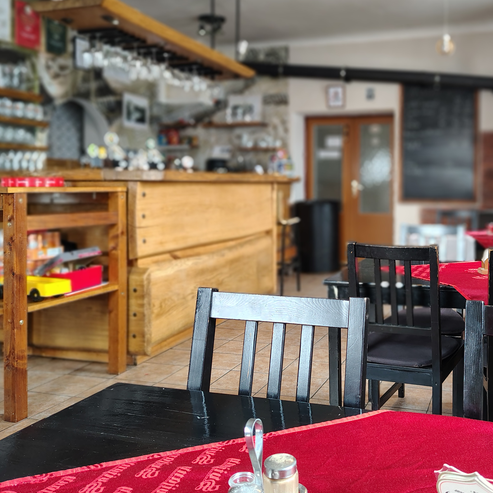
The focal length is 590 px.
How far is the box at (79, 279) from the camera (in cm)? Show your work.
Edges: (48, 275), (102, 266)
Actual size ~ 31.8 cm
Apparent size = sqrt((102 - 48)**2 + (275 - 266)**2) = 55 px
Depth = focal length * actual size / apparent size = 590 * 31.8 / 55 = 341.1 cm
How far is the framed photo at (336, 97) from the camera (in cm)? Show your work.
Edges: (335, 83), (335, 108)
Actual size ~ 31.7 cm
Apparent size = 108 - 83 = 25 px
Depth = focal length * actual size / apparent size = 590 * 31.7 / 25 = 748.1 cm
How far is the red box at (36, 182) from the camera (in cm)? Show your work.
Edges: (0, 181), (64, 181)
Actual size ~ 37.0 cm
Apparent size = 64 - 0 = 64 px
Depth = focal length * actual size / apparent size = 590 * 37.0 / 64 = 341.1 cm
